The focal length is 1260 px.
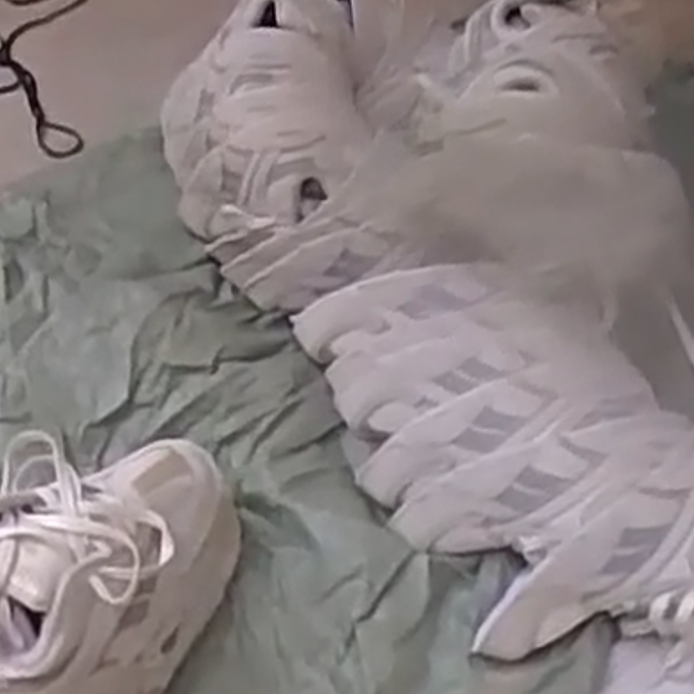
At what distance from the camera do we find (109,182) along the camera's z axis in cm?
122.0

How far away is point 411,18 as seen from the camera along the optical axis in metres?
1.212

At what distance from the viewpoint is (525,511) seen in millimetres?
875

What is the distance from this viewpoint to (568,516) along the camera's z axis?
2.778ft

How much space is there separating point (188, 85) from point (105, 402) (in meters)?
0.330

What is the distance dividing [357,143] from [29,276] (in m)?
0.306

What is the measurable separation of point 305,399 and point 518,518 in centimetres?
20.4

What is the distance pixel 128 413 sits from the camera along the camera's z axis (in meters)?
0.997

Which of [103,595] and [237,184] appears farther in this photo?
[237,184]

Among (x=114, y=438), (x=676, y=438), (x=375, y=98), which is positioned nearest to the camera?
(x=676, y=438)

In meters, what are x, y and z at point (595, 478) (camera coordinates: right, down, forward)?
(0.159, 0.083, 0.842)

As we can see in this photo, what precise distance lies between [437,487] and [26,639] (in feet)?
0.977

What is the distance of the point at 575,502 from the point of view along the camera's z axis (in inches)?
33.35

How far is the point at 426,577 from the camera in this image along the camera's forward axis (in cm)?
90.6

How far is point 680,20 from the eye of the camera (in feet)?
4.903

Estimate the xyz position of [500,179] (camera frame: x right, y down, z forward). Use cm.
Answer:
(11.4, -12.6, 95.0)

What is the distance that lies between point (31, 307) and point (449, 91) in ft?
1.295

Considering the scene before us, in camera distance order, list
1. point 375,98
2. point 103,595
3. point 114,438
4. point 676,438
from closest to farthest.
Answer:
point 103,595, point 676,438, point 114,438, point 375,98

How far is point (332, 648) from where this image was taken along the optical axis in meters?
0.881

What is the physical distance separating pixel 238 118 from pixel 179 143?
157 mm

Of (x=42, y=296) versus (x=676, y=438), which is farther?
(x=42, y=296)

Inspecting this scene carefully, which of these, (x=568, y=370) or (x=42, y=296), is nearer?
(x=568, y=370)

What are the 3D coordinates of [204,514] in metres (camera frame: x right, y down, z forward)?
(-0.097, 0.112, 0.860)
